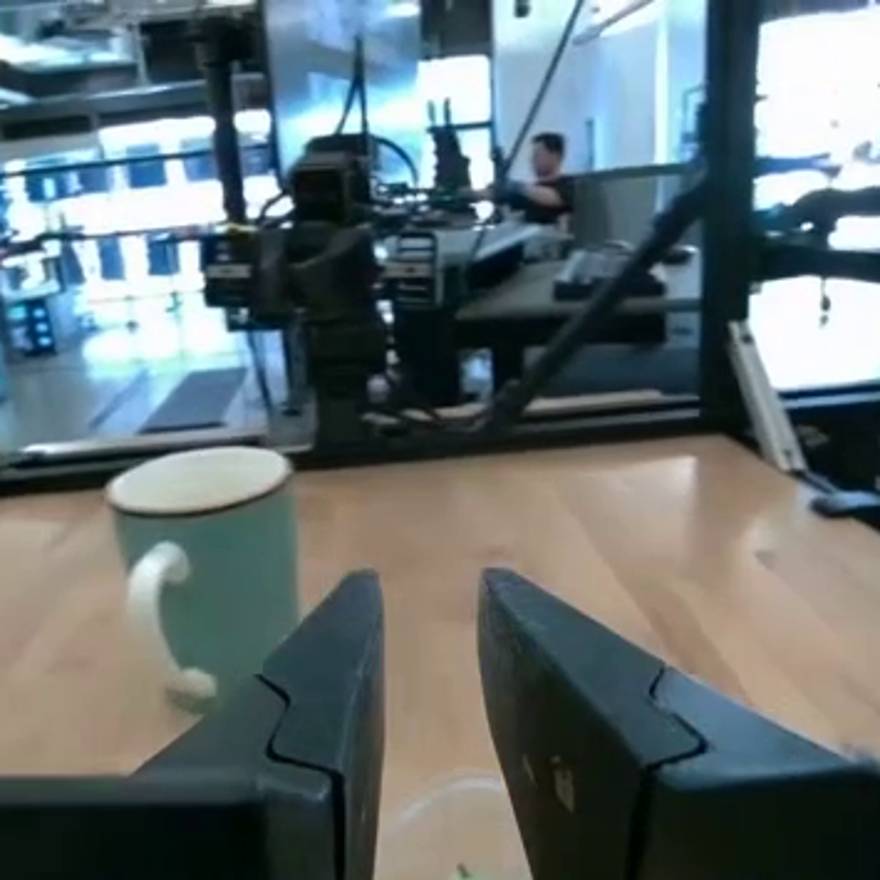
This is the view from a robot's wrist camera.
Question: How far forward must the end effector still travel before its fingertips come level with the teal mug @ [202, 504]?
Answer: About 246 mm.

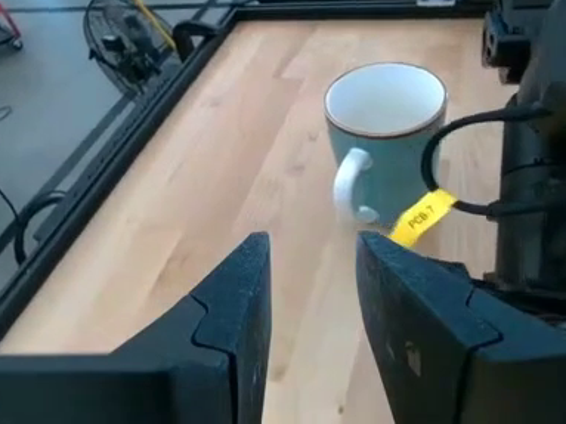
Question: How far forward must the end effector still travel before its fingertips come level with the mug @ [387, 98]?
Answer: About 269 mm.

